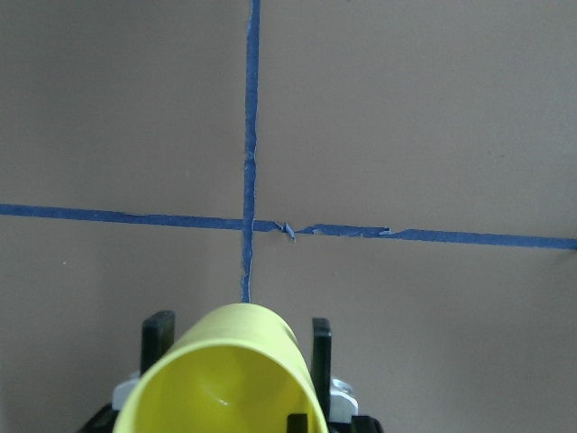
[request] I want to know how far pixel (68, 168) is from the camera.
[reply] 0.360 m
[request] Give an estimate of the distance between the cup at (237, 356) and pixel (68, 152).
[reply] 0.263 m
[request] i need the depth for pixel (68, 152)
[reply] 0.357 m
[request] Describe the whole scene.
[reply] A yellow, hollow, cup-like object is at the bottom of the view, between dark gripper parts. Behind it is a plain grey-brown surface marked with two strips of blue tape that cross each other.
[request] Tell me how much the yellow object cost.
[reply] I can't tell its price from the photo.
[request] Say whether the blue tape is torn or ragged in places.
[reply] Yes, the blue tape has ragged, torn spots.
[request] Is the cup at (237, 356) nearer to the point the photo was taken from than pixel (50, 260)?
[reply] yes
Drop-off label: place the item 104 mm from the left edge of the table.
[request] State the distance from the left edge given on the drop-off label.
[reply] The label gives 104 mm.
